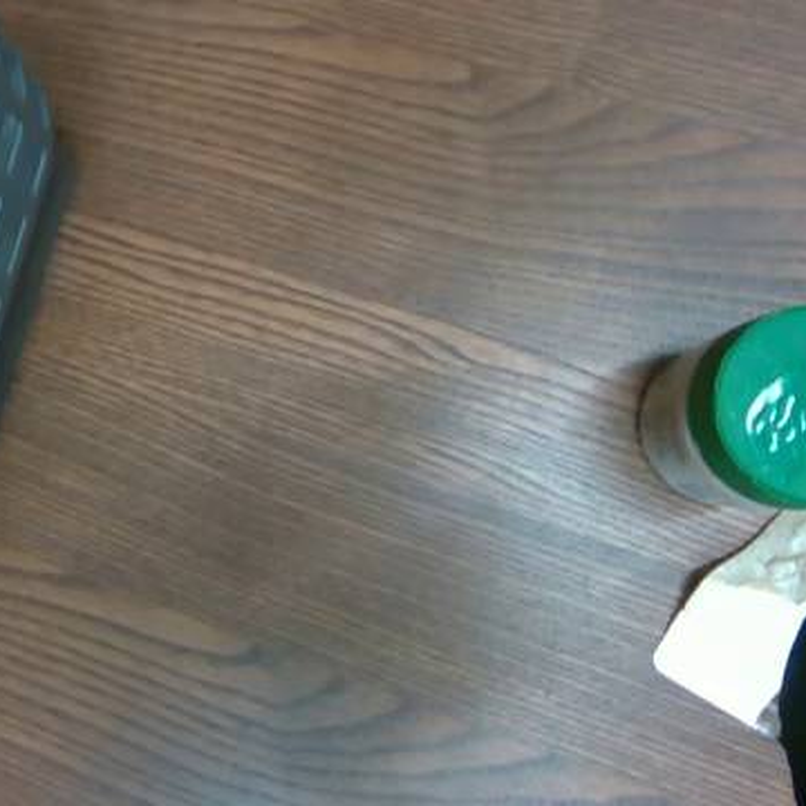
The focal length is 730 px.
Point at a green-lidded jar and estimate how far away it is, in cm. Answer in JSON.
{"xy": [784, 415], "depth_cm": 22.7}
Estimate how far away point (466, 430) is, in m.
0.32
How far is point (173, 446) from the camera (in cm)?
33.5
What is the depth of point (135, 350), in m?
0.34
